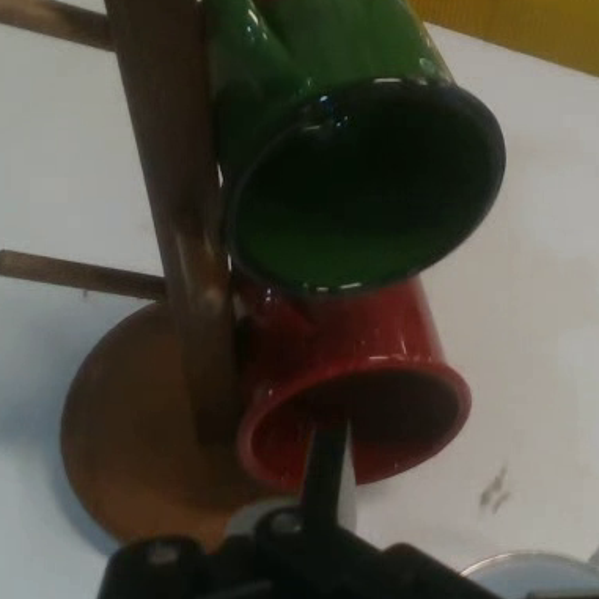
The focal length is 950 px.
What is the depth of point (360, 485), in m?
0.46
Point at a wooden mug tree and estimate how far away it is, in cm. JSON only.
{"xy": [150, 423], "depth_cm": 45.5}
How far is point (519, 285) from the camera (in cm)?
53.5
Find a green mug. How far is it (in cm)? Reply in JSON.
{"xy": [362, 164], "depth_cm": 33.2}
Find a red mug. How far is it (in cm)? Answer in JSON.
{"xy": [359, 357], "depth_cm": 35.3}
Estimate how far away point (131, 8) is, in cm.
23.5
